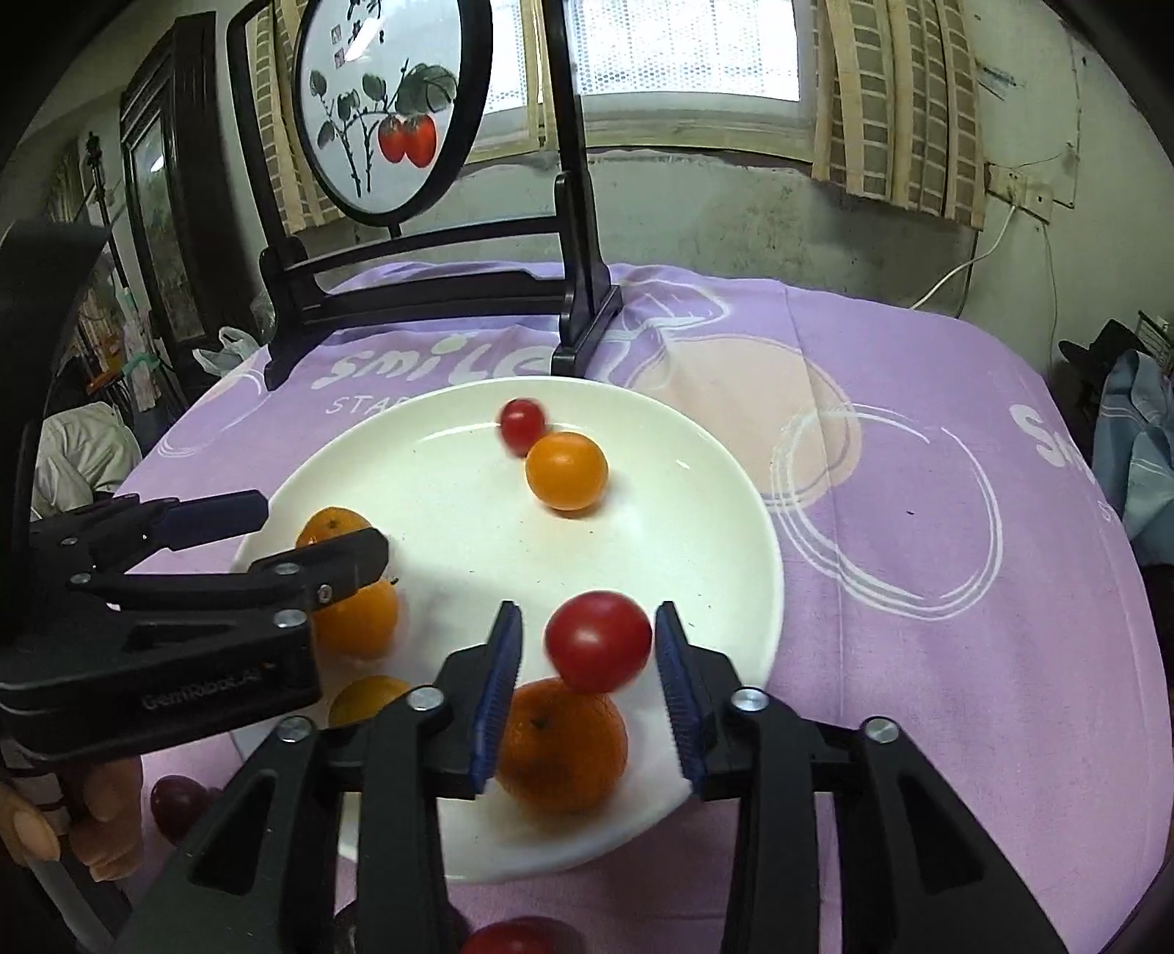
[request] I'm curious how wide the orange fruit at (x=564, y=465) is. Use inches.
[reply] 1.5 inches
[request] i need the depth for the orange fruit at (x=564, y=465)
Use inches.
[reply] 7.9 inches
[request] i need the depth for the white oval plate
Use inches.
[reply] 8.0 inches
